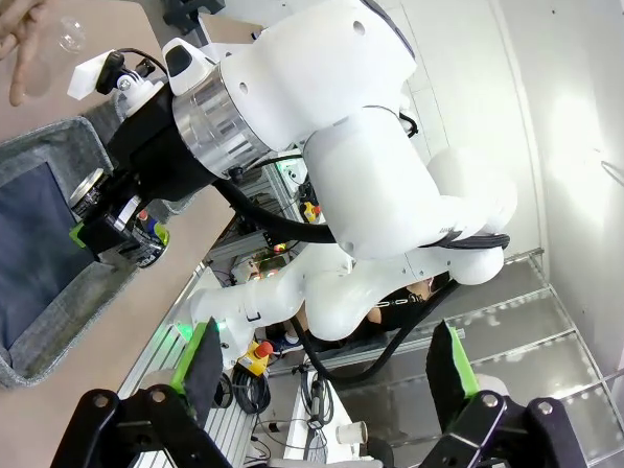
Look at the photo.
Which is at less depth: the spot at pixel (113,234) or the spot at pixel (545,163)? The spot at pixel (113,234).
Which is at less depth: the spot at pixel (526,388) or the spot at pixel (213,237)? The spot at pixel (213,237).
Which is at less depth: the spot at pixel (434,4) or the spot at pixel (475,420)? The spot at pixel (475,420).
how far apart the spot at pixel (213,237) and the spot at pixel (475,420)
Roughly is fine. Say it as you would aloud. Seventy-eight centimetres.
